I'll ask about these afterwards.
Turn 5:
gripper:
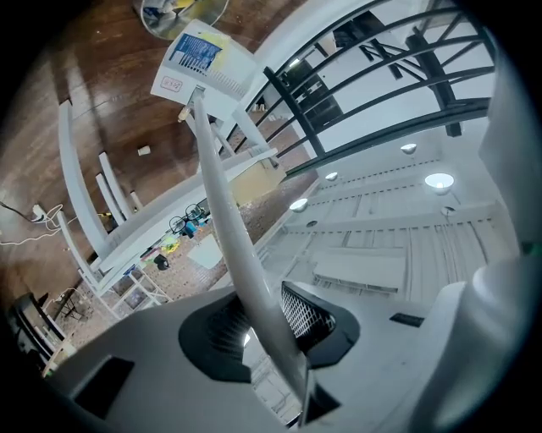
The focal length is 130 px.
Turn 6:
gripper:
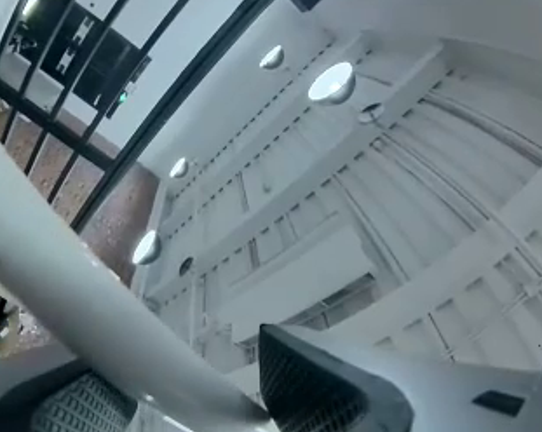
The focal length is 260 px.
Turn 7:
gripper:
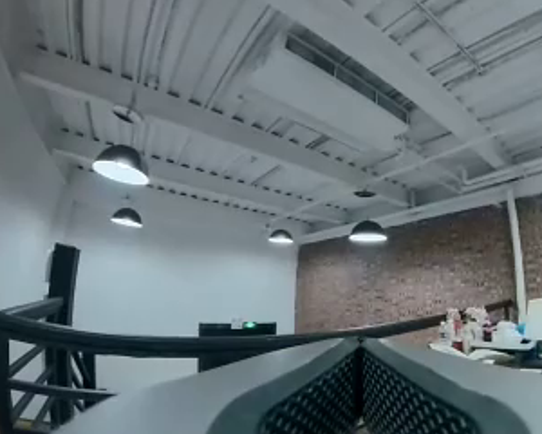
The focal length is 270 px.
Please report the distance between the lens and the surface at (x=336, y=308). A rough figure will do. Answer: 19 feet
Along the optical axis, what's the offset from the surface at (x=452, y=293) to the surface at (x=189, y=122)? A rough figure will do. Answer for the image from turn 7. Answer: -2 feet
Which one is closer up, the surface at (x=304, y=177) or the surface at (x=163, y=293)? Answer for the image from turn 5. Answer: The surface at (x=163, y=293)
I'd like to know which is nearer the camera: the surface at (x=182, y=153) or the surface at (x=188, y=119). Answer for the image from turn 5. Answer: The surface at (x=188, y=119)
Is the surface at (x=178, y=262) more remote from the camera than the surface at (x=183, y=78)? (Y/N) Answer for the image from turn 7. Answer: Y
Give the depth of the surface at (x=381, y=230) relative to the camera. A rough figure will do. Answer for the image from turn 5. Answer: 7 feet
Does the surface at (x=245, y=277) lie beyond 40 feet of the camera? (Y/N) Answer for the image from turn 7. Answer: N
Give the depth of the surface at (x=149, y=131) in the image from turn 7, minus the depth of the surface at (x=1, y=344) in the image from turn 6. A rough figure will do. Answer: 10 feet
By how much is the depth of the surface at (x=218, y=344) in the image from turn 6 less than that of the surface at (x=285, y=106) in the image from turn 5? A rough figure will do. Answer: 3 feet
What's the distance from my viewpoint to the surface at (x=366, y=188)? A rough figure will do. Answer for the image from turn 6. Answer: 9 feet
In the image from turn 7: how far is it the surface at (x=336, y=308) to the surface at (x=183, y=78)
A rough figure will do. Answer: 17 feet
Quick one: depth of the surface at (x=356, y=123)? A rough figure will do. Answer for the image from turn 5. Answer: 12 feet
